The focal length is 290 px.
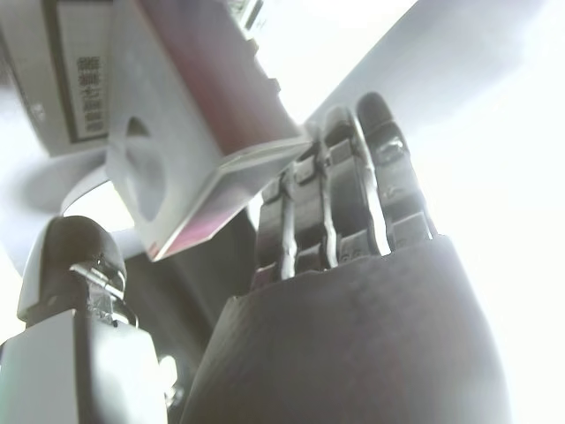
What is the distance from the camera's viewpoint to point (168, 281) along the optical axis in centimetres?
86.1

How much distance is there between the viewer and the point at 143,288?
2.810 feet

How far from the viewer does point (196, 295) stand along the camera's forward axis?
0.853m
